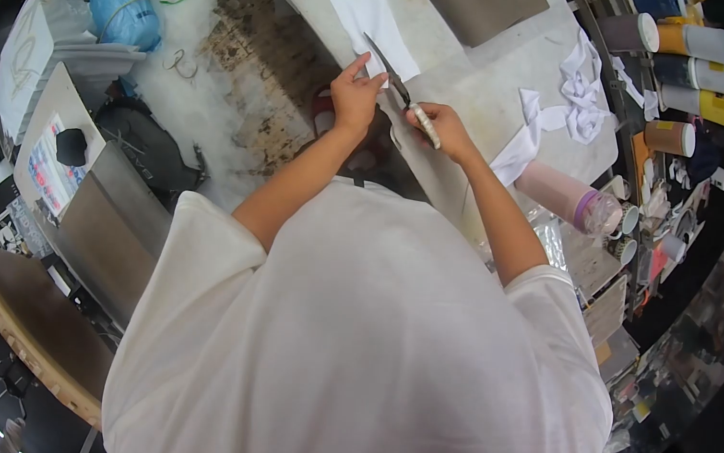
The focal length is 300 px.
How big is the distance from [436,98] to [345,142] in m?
0.217

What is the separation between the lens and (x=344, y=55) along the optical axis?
461 millimetres

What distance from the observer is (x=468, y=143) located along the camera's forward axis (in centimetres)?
44.4

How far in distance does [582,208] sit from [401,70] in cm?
38.1

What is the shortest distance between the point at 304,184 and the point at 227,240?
139 millimetres

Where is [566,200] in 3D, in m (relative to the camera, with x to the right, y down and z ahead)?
(0.352, -0.037, 0.420)

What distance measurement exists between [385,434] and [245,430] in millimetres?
82

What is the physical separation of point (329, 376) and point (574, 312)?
0.317 m

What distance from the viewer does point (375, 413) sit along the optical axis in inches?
6.27

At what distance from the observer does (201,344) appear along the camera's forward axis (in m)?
0.171

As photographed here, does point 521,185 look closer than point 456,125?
No

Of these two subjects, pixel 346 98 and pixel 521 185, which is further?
pixel 521 185

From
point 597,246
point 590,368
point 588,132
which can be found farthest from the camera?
point 597,246

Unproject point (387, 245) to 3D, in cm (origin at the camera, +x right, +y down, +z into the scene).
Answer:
(2.8, 2.2, 33.6)

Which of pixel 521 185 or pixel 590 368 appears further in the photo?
pixel 521 185

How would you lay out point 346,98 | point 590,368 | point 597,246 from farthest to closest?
1. point 597,246
2. point 346,98
3. point 590,368

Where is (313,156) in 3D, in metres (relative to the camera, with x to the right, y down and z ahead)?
(-0.066, -0.094, 0.389)

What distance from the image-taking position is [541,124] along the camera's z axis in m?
0.530

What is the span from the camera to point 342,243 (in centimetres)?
31.4

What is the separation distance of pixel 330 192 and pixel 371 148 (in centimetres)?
86.5

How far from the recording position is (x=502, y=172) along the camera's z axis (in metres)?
0.571

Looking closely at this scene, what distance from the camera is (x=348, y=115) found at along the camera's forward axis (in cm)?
41.6

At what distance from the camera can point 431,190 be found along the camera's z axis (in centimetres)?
58.9
